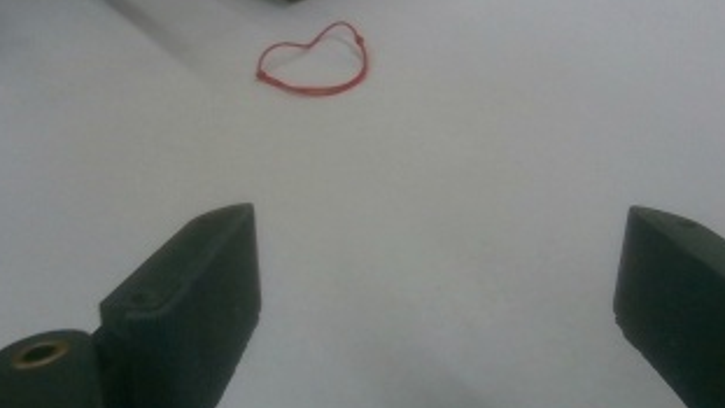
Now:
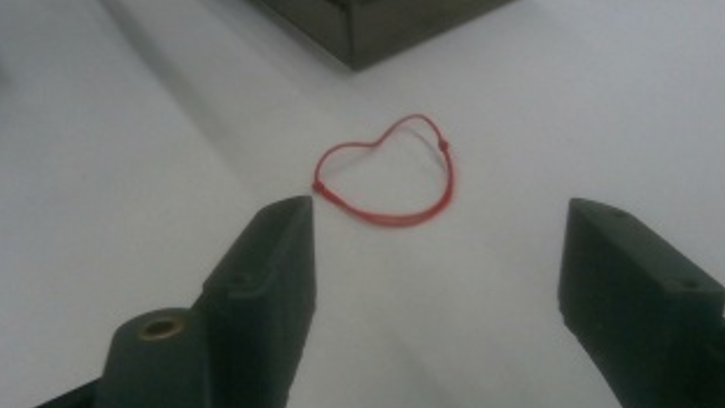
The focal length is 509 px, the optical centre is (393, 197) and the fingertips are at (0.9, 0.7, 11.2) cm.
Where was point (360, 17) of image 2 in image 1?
out of view
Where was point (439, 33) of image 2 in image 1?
out of view
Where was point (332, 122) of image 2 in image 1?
[272, 35]
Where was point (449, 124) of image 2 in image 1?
[367, 30]
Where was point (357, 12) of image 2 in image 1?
out of view
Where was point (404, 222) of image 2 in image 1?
[330, 91]
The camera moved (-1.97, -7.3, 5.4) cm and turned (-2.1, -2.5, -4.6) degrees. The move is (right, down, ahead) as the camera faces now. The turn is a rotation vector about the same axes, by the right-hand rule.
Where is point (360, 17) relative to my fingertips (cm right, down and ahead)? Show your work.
In image 1: out of view, so can't triangulate
Depth ≈ 24.0 cm
Right of the camera = (x - centre x) × depth / focal length = (360 - 393) × 24.0 / 509 = -1.6 cm
Down from the camera = (y - centre y) × depth / focal length = (17 - 197) × 24.0 / 509 = -8.5 cm
From the fingertips = (right, down, depth) - fingertips = (-1.6, -8.5, 24.0) - (0.9, 0.7, 11.2) = (-2.5, -9.2, 12.8) cm
If I closed now, would that point be between the fingertips? no
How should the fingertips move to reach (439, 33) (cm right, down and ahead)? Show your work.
In image 1: out of view, so can't triangulate
Depth ≈ 28.3 cm
Right of the camera = (x - centre x) × depth / focal length = (439 - 393) × 28.3 / 509 = 2.6 cm
Down from the camera = (y - centre y) × depth / focal length = (33 - 197) × 28.3 / 509 = -9.1 cm
From the fingertips = (right, down, depth) - fingertips = (2.6, -9.1, 28.3) - (0.9, 0.7, 11.2) = (1.7, -9.8, 17.1) cm
If I closed now, would that point be between the fingertips? no
